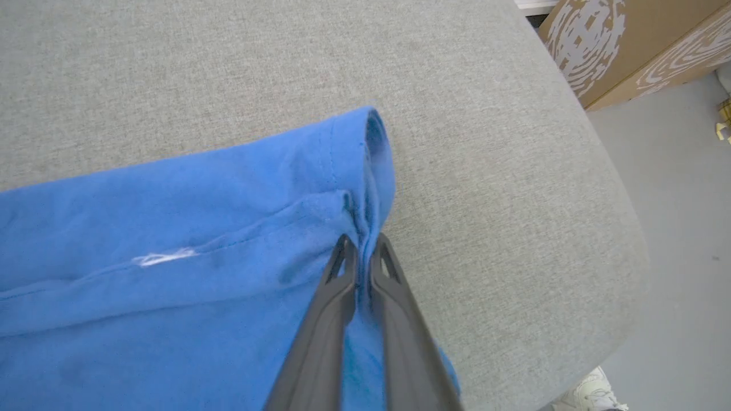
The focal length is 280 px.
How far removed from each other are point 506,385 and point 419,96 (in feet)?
0.62

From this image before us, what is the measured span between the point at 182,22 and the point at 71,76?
0.08 meters

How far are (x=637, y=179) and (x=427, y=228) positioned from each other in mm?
732

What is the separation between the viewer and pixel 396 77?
7.96 inches

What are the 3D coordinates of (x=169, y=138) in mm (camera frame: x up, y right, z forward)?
(38, -113, 164)

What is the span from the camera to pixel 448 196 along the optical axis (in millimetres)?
182

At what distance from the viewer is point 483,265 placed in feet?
0.58

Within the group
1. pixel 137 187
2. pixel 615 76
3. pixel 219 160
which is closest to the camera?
pixel 137 187

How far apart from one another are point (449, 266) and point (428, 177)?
2.25 inches

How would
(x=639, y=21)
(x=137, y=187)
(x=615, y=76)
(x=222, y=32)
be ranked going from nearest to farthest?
(x=137, y=187) < (x=222, y=32) < (x=639, y=21) < (x=615, y=76)

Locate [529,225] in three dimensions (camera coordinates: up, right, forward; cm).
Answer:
(-1.4, 11.1, 18.6)

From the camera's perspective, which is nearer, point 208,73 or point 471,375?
point 471,375

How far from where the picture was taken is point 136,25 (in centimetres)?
19.0

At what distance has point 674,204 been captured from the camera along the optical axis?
0.61 metres

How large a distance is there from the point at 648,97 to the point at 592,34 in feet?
1.08

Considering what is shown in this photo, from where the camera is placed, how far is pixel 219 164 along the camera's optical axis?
14.8 centimetres

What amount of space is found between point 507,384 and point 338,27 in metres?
0.26

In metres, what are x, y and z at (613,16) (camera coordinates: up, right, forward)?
(0.373, 0.499, 0.531)

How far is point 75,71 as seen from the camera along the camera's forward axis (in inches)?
6.75

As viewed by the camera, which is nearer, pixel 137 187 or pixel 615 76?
pixel 137 187

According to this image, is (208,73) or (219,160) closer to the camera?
(219,160)

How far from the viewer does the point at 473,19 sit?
23.8 centimetres

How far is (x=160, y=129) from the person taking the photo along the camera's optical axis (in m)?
0.16
